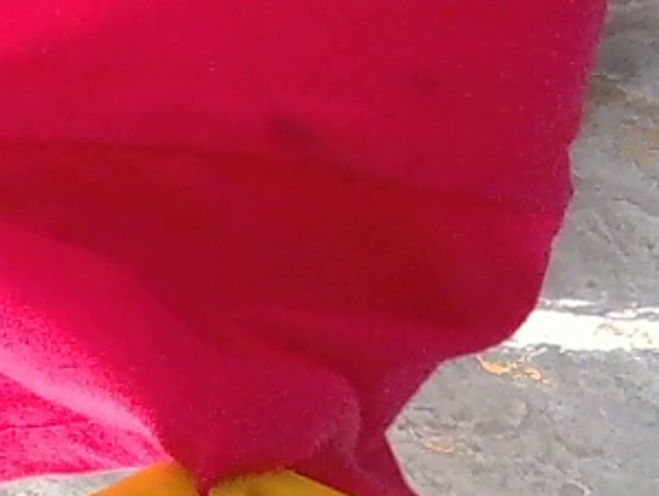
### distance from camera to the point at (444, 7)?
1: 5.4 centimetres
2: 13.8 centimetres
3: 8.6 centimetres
2

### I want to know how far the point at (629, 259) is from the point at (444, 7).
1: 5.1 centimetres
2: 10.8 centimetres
1

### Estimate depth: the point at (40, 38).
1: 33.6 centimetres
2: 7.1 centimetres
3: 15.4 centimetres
3

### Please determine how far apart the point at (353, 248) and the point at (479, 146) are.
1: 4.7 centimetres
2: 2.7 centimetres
2

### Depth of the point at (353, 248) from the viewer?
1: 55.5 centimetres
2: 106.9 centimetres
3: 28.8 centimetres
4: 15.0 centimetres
4

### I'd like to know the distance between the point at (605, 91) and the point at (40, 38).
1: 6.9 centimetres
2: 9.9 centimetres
2

